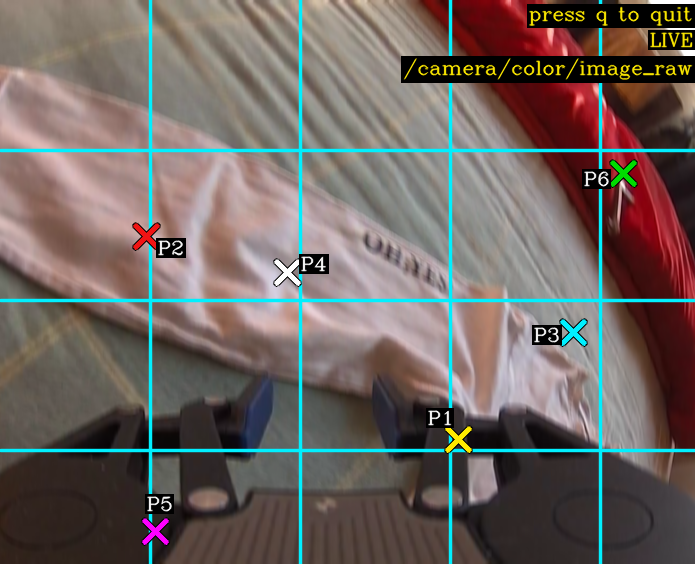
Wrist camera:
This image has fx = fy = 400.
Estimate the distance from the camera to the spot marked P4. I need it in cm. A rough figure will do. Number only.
22
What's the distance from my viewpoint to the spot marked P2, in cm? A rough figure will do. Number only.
18
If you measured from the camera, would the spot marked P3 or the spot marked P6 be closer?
spot marked P3
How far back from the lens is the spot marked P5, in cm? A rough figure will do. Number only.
5
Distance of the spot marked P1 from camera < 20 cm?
yes
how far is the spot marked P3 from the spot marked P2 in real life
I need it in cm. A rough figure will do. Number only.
48
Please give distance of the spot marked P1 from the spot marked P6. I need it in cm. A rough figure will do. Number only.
81
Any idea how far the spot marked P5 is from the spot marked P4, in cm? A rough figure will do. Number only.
18
